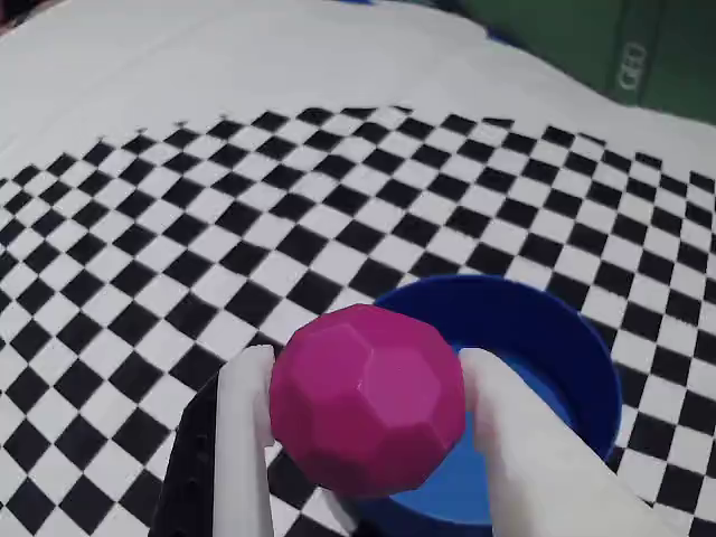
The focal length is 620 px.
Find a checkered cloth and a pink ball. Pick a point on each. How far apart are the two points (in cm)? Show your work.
Checkered cloth: pixel (175, 246), depth ~ 28.4 cm
Pink ball: pixel (366, 394), depth ~ 9.8 cm
Gap across the image ~ 11.0 cm
Depth gap = 28.4 - 9.8 = 18.6 cm
Total distance = sqrt(gap across the image**2 + depth gap**2) = sqrt(11.0**2 + 18.6**2) = 21.6 cm
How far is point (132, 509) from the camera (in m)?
0.190
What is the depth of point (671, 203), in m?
0.334
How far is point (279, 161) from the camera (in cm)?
33.4
